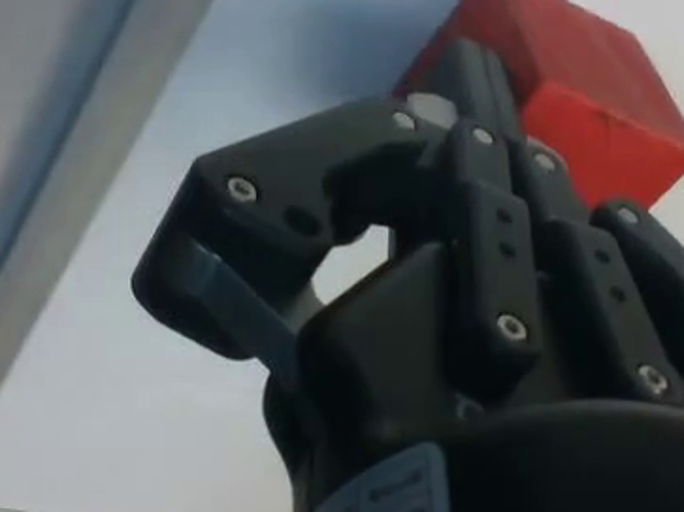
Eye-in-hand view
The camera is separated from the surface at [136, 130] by 0.309 metres.
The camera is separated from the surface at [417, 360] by 0.141 metres.
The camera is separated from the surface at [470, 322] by 0.143 metres.
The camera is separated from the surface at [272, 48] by 0.296 metres.
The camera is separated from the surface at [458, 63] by 0.231 metres.
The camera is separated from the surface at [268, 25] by 0.291 metres.
